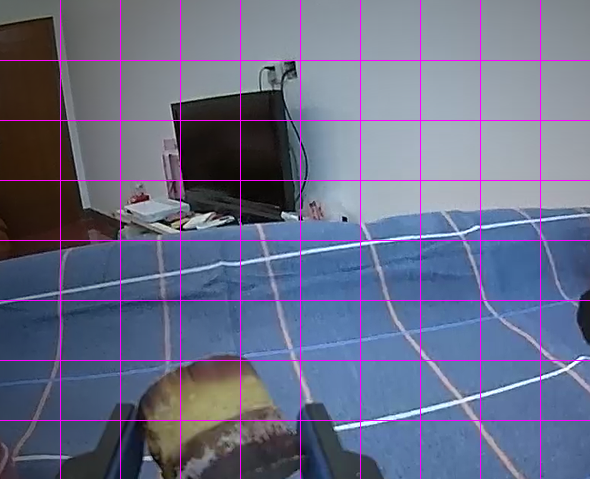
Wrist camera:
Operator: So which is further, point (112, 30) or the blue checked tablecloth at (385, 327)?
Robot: The more distant is point (112, 30).
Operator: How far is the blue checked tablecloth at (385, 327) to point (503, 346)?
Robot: 9.3 cm
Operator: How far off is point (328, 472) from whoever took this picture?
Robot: 8.5 cm.
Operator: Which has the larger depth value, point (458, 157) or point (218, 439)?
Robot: Point (458, 157) is the more distant one.
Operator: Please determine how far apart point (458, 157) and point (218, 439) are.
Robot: I get 127.7 cm.
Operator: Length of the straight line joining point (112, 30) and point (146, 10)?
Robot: ~59.7 cm
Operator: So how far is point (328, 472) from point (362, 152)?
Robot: Somewhere around 148.5 cm.
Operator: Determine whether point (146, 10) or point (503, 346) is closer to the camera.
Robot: Point (503, 346) is in front.
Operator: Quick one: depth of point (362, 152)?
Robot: Roughly 151.5 cm.
